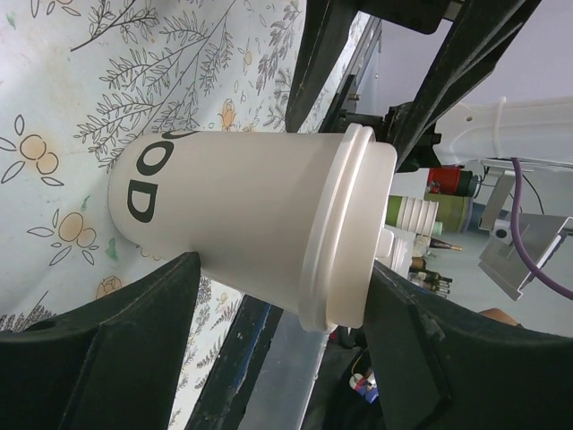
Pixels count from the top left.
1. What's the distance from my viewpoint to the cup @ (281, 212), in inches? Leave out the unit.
4.8
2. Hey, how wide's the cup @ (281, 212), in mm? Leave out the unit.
68
